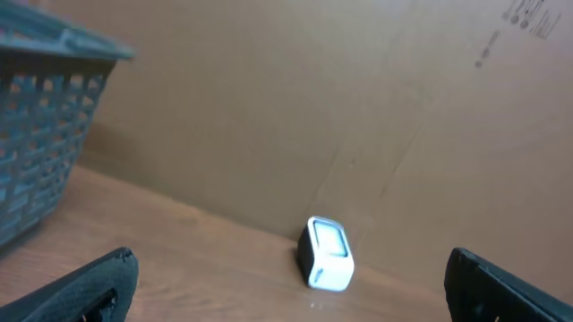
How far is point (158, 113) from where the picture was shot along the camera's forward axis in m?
0.62

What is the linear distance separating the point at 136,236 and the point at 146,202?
12.0cm

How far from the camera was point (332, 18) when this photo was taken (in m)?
0.58

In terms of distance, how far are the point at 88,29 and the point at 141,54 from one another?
115 mm

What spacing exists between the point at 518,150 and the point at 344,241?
462mm

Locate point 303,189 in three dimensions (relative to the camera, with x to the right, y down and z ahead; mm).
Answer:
(36, 63, 676)

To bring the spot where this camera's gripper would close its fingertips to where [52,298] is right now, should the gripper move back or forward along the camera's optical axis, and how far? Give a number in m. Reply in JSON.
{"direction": "back", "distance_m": 0.033}

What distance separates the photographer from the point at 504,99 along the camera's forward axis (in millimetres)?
636

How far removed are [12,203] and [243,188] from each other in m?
0.41

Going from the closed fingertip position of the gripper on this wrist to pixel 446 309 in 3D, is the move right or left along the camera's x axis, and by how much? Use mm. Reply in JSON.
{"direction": "right", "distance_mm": 48}

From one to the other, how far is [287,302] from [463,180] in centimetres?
49.8

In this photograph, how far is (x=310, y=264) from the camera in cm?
55.2

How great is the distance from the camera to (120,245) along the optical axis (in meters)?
0.45

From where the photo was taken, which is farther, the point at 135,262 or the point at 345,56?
the point at 345,56

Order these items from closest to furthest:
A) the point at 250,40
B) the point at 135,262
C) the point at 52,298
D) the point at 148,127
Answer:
the point at 52,298 → the point at 135,262 → the point at 250,40 → the point at 148,127

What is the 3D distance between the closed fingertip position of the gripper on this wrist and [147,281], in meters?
0.39

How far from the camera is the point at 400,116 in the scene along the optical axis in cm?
63.9

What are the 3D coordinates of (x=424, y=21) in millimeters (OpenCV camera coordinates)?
(279, -288, 588)

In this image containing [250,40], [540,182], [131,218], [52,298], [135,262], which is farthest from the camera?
[540,182]

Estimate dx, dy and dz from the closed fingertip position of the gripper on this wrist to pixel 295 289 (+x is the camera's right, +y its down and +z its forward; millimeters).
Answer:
(15, 196, 428)

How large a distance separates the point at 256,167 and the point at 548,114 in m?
0.67

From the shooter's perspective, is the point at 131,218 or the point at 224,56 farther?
the point at 224,56

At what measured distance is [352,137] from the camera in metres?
0.65

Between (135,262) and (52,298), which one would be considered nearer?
(52,298)

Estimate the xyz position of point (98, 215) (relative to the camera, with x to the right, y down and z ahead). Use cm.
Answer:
(-32.7, 9.2, 49.6)

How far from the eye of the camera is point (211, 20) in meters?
0.58

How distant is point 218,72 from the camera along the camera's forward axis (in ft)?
1.99
